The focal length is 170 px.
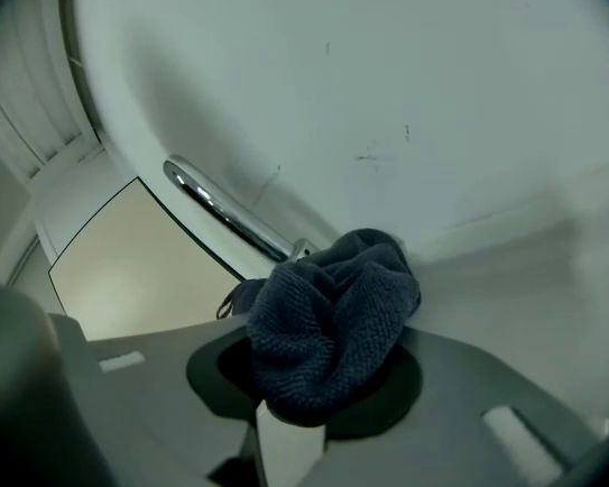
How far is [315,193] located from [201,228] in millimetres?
613

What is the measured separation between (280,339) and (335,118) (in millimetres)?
123

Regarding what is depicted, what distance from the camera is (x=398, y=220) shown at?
0.123 meters

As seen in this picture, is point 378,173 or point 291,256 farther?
point 291,256

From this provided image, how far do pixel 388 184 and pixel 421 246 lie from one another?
60mm

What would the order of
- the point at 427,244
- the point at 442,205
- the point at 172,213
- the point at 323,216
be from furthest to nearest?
1. the point at 172,213
2. the point at 323,216
3. the point at 427,244
4. the point at 442,205

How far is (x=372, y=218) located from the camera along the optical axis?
137 millimetres

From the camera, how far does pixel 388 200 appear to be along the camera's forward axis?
0.115 meters

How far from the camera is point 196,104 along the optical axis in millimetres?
132

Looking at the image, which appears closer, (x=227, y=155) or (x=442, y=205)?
(x=442, y=205)

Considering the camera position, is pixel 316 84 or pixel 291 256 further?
pixel 291 256

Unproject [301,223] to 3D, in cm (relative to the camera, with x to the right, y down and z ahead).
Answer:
(-0.4, -2.4, 20.6)

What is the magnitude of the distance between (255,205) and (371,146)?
185 mm

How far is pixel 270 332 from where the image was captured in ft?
0.221

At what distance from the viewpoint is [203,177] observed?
0.372ft

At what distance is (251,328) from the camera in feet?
0.226

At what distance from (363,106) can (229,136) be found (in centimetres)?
14.3

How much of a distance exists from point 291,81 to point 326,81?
0.025m

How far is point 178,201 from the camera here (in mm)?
518

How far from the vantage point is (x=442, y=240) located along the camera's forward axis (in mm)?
106

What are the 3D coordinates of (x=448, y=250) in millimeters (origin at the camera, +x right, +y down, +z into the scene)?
(108, 8, 105)

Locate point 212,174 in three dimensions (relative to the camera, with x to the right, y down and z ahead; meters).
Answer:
(-0.146, -0.106, 0.235)

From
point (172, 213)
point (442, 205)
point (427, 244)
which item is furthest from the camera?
point (172, 213)
